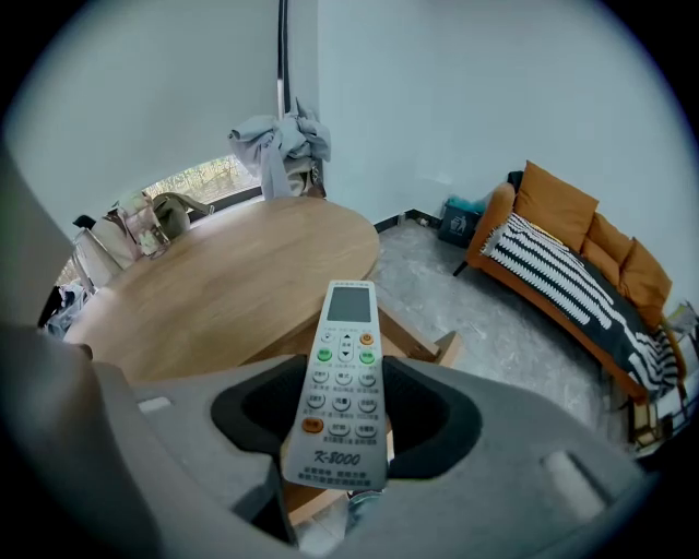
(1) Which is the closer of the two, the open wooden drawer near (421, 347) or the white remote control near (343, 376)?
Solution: The white remote control
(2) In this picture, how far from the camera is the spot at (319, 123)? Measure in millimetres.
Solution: Approx. 422 mm
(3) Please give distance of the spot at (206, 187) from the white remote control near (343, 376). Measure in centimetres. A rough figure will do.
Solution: Approx. 101 cm
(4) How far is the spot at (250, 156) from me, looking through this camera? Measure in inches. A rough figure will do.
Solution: Approx. 19 in
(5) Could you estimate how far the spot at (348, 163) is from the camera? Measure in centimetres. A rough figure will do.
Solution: Approx. 70 cm
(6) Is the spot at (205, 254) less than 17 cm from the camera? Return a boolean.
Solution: False
